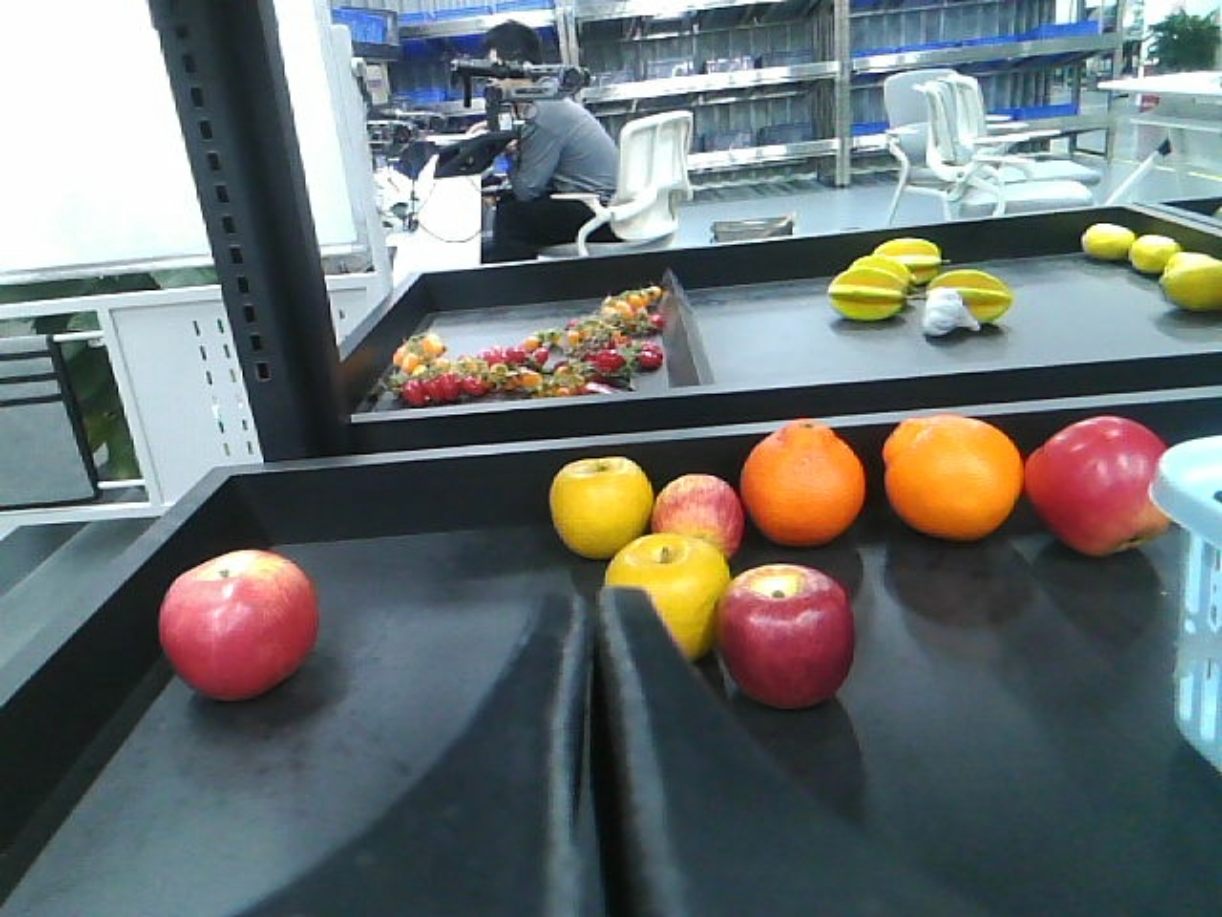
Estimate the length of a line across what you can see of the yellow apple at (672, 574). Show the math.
Real size ≈ 7.1 cm
Opposite edges: (635, 541), (715, 613)
Size in pixels = √((715 - 635)² + (613 - 541)²) = 108 px
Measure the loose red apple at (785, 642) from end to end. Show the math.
Real size ≈ 8.2 cm
Opposite edges: (785, 564), (785, 707)
Size in pixels = 707 - 564 = 143 px
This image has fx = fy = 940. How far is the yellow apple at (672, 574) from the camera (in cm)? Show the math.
Distance from the camera = focal length · real size / size in pixels = 940 · 7.1 / 108 = 61.8 cm
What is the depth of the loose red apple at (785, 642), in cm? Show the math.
Distance from the camera = focal length · real size / size in pixels = 940 · 8.2 / 143 = 53.9 cm
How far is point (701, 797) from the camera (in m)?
0.073
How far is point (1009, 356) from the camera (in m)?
1.116
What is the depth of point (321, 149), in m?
1.399
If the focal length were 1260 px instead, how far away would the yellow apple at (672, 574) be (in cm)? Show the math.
Distance from the camera = focal length · real size / size in pixels = 1260 · 7.1 / 108 = 82.8 cm
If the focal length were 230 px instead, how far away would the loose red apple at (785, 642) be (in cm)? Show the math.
Distance from the camera = focal length · real size / size in pixels = 230 · 8.2 / 143 = 13.2 cm
